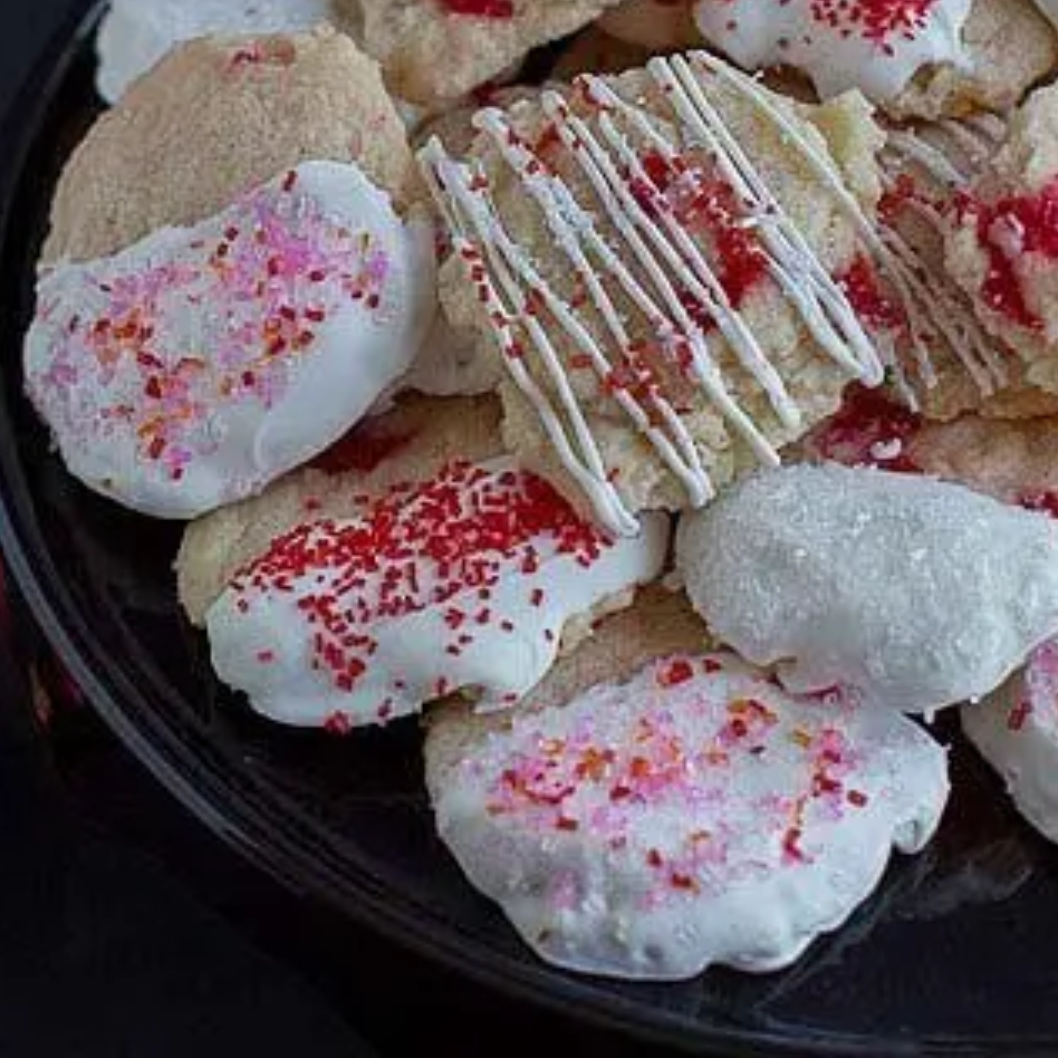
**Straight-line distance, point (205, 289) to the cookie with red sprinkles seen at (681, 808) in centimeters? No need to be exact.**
about 10 centimeters

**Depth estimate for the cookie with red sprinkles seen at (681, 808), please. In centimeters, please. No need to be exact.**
about 57 centimeters

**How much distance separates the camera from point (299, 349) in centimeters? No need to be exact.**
about 60 centimeters

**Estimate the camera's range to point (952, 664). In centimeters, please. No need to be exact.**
about 57 centimeters

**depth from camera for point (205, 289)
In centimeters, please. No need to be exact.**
about 61 centimeters

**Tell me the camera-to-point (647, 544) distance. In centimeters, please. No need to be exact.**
about 59 centimeters

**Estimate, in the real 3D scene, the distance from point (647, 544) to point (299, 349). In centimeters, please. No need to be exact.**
about 5 centimeters

